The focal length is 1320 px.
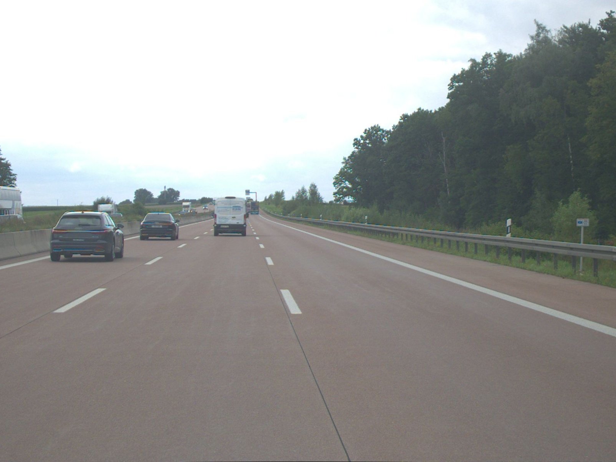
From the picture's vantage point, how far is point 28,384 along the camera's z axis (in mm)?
11491

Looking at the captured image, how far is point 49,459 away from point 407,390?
4.02m

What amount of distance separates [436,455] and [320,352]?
6.05 meters

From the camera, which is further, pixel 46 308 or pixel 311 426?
pixel 46 308

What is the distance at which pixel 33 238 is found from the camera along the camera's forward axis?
4450cm

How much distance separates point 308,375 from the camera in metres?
12.3

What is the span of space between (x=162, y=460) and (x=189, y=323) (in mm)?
9711

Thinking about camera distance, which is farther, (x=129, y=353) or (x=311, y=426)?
(x=129, y=353)

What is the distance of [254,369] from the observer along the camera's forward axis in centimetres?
1276

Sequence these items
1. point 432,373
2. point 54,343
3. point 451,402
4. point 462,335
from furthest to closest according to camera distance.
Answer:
point 462,335
point 54,343
point 432,373
point 451,402

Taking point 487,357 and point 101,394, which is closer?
point 101,394

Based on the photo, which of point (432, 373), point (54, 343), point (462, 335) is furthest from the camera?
point (462, 335)

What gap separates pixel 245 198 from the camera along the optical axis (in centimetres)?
7986

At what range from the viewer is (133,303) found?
21277mm

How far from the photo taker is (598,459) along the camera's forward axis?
825cm

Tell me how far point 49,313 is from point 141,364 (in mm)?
6252

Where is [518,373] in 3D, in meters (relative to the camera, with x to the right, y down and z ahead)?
(1.99, 1.34, 12.53)

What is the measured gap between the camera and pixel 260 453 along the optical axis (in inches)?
330

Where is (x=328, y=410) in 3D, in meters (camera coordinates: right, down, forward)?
(0.15, 1.36, 10.10)

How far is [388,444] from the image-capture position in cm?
875

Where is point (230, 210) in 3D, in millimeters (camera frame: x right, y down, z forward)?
(-4714, -1229, 79763)

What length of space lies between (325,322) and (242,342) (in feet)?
10.0

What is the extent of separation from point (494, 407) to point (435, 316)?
8.90 metres
